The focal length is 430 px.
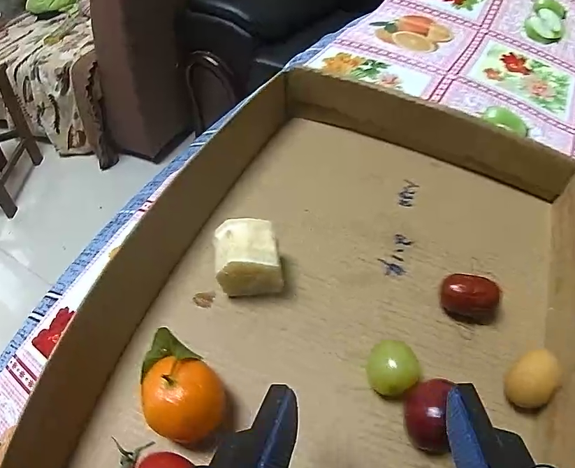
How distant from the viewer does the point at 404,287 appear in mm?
206

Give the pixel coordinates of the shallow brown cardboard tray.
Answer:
[434,136]

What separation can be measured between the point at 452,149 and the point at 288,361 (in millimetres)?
171

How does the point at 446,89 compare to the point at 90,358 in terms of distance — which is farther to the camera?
the point at 446,89

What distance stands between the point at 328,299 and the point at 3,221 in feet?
5.47

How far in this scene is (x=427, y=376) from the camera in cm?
17.6

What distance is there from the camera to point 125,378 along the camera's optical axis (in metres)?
0.18

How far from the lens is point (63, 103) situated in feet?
4.62

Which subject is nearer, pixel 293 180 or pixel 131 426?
pixel 131 426

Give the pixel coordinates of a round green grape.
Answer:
[393,369]

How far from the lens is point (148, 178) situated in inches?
57.45

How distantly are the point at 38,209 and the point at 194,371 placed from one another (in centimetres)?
157.6

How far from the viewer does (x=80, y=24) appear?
5.078 ft

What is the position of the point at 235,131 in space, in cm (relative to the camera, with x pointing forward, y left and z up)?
(24.8, 3.2, 6.0)

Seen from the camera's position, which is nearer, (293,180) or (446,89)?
(293,180)

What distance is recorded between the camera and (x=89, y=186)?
1.47 m

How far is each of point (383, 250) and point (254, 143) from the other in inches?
4.21

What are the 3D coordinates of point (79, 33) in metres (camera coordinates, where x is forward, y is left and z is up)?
(1.470, 0.874, 0.817)

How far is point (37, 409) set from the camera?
0.467 feet
